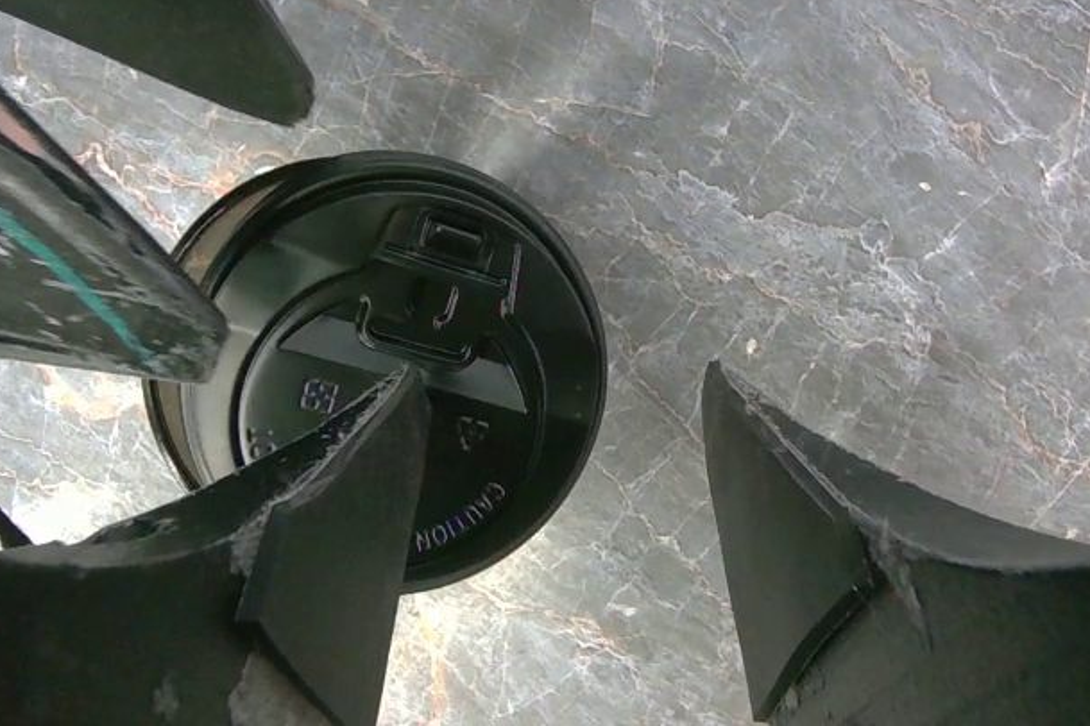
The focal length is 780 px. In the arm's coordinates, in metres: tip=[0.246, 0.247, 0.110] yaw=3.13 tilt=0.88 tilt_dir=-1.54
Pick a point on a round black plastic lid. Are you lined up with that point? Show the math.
Round black plastic lid: at (371, 260)
Going straight down, the gripper lands at: (564, 382)
Gap right in the picture ≈ -0.037 m
Gap up in the picture ≈ 0.025 m
Picture right, in the arm's axes = (cos(yaw), sin(yaw)) = (cos(3.13), sin(3.13)) = (-1.000, 0.012)
Picture up, in the arm's axes = (-sin(yaw), cos(yaw)) = (-0.012, -1.000)
Move = gap right × picture right + gap up × picture up = -0.037 × (-1.000, 0.012) + 0.025 × (-0.012, -1.000) = (0.037, -0.025) m
New position = tip + move = (0.246, 0.247) + (0.037, -0.025) = (0.283, 0.222) m
Length of the move = √(0.037² + (-0.025)²) = 0.045 m
Lined up (within 0.02 m)? 0.045 ≥ 0.02, so no
